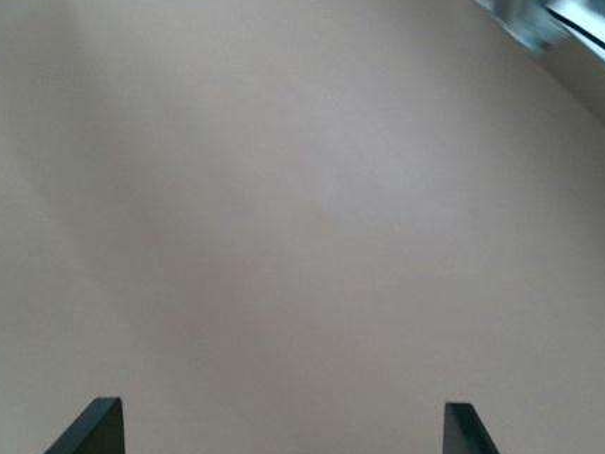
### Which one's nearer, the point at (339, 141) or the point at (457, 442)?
the point at (457, 442)

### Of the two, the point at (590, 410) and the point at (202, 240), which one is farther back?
the point at (202, 240)

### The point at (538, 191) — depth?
0.501 m

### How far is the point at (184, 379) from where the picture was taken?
0.557 m

